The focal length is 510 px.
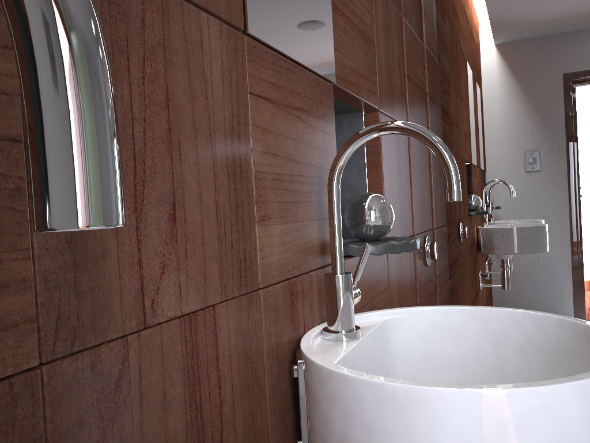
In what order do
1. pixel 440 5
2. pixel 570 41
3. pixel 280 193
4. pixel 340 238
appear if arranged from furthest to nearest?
1. pixel 440 5
2. pixel 570 41
3. pixel 340 238
4. pixel 280 193

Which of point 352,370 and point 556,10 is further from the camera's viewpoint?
point 556,10

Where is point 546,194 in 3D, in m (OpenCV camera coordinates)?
(0.94, -0.10, 1.90)

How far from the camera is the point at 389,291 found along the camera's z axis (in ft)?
4.00

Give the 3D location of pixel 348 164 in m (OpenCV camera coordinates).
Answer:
(0.13, -0.14, 1.25)

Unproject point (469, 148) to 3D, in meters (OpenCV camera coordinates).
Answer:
(0.69, -0.29, 2.01)

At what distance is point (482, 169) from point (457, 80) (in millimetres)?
364

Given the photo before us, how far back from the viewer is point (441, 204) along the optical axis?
1.92 metres

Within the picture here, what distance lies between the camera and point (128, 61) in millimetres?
443

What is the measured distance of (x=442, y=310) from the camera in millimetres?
882

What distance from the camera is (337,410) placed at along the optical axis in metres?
0.58

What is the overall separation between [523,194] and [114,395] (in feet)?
6.04

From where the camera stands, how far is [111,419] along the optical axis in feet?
1.33

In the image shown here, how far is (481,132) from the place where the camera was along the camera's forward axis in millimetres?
1985

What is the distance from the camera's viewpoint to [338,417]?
0.58 m

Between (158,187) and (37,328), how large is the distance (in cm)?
17

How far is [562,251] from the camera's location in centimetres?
189

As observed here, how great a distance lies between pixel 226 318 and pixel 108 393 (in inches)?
7.0

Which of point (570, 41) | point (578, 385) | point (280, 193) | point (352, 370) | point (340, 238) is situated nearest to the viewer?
point (578, 385)

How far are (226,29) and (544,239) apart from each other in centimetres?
169

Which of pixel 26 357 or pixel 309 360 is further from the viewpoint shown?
pixel 309 360

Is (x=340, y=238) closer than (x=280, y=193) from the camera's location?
No

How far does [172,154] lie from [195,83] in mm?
90
